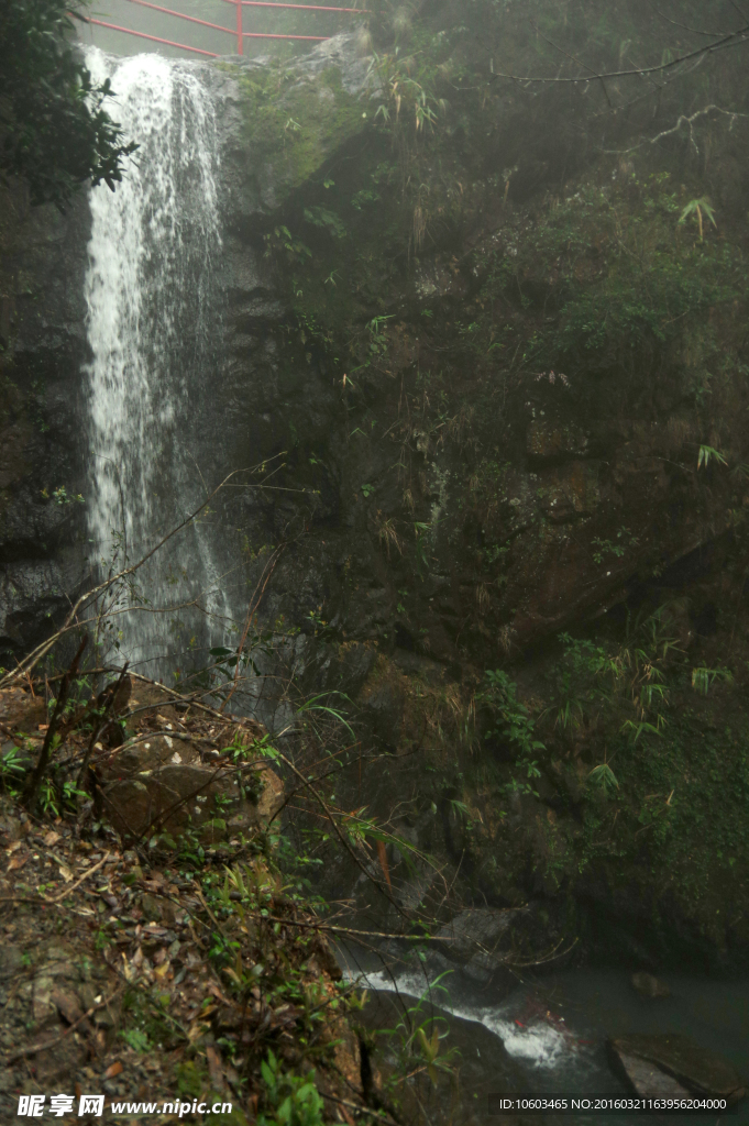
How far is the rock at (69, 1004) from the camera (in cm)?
295.0
